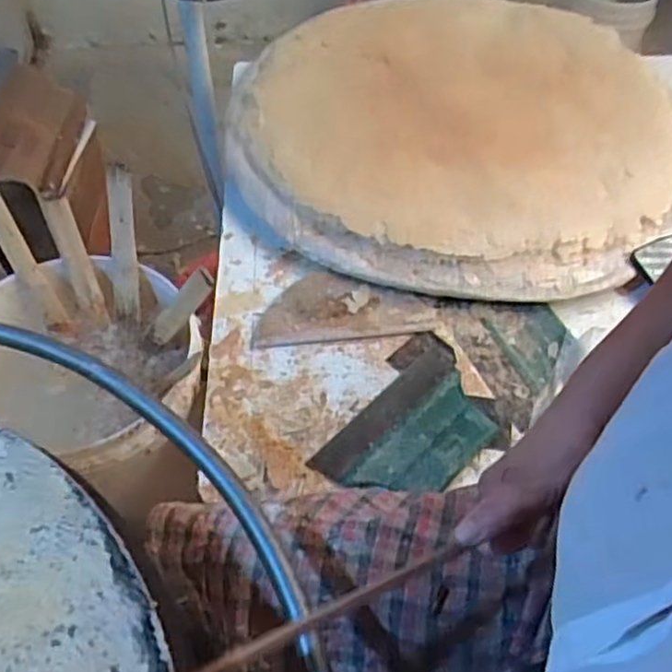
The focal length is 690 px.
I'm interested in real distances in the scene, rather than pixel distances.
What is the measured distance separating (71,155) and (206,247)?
53.8cm

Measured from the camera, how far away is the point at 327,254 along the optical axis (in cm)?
85.7

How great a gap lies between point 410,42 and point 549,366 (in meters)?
0.605

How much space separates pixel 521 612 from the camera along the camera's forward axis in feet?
1.712

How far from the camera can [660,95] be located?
40.38 inches

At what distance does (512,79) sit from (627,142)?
21.0 cm

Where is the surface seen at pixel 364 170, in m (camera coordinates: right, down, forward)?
(0.038, -0.219, 0.901)

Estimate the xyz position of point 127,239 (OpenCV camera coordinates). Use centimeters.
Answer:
(-25.4, -11.8, 83.9)

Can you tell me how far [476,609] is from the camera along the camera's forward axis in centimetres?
53.5

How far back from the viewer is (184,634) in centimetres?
65.1

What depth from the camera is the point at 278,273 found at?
2.854ft

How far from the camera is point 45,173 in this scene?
4.152 ft

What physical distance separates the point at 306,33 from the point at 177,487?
0.744 meters

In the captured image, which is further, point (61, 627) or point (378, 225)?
point (378, 225)

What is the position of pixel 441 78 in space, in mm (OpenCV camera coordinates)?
(160, -391, 1033)

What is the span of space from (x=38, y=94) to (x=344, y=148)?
744 millimetres

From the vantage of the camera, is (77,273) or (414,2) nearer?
(77,273)

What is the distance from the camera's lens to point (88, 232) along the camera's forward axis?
1.505 meters

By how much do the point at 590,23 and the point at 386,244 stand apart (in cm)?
60.2

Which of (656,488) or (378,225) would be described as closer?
(656,488)

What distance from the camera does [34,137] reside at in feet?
4.310

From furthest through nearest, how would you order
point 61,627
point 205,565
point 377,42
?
point 377,42 > point 205,565 > point 61,627

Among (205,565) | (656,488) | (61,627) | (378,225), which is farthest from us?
(378,225)
